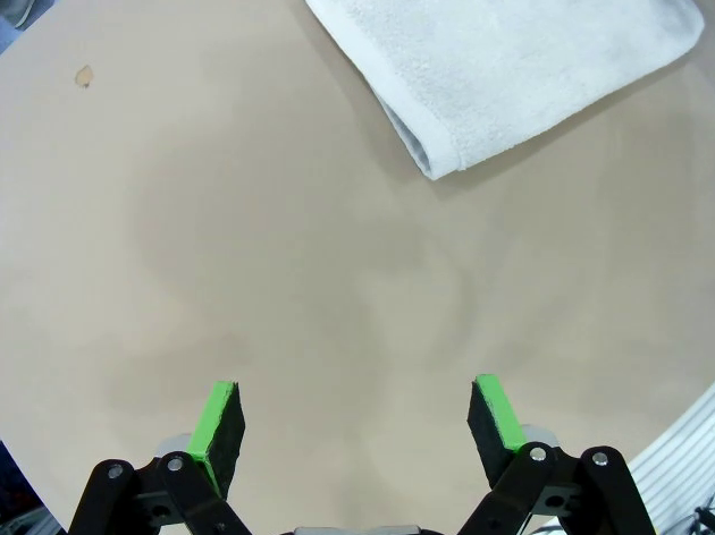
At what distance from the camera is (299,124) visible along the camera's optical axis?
9.70 inches

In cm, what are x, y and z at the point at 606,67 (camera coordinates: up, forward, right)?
(15.7, 25.3, 19.4)

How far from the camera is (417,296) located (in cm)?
25.6

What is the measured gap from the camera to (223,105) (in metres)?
0.24

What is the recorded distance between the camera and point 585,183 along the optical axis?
10.13 inches

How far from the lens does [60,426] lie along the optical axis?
0.25 meters

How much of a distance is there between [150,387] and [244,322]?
8.6 cm

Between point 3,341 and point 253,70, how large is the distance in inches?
11.42

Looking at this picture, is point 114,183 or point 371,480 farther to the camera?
point 371,480

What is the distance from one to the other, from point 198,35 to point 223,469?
0.873ft

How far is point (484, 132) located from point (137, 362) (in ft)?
0.92

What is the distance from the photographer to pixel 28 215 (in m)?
0.24

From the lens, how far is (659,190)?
10.28 inches

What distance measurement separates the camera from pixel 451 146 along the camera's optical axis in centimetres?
25.2

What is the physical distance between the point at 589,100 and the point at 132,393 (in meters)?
0.39

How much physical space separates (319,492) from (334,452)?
3.5 centimetres

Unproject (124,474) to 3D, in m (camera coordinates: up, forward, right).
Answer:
(-0.053, 0.084, -0.060)

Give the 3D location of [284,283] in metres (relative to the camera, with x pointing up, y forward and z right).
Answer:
(-0.010, 0.252, -0.045)

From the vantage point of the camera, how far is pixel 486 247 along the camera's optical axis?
0.26 metres
